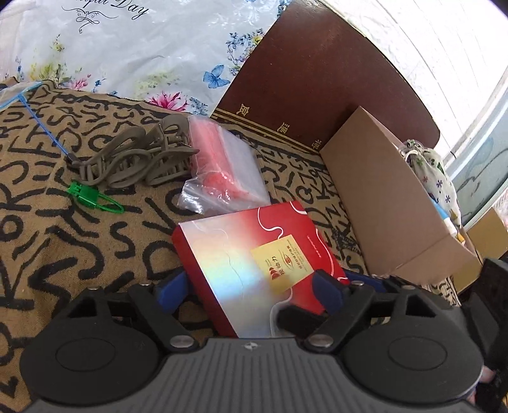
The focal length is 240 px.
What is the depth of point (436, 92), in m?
0.377
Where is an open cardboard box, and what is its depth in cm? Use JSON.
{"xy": [387, 203], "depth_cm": 26.3}
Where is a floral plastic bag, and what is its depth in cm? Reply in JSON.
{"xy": [143, 48], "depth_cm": 22.5}
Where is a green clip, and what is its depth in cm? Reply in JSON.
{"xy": [92, 195], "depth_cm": 14.3}
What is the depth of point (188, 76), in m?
0.271
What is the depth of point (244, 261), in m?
0.146
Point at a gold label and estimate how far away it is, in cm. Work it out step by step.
Location: (254, 254)
Edge pixels: (269, 242), (294, 284)
Size in pixels = sqrt((294 - 269)^2 + (284 - 242)^2) = 49 px
Physical size ≈ 3.4 cm
Depth = focal length * physical size / size in pixels = 240 * 3.4 / 49 = 16.7 cm
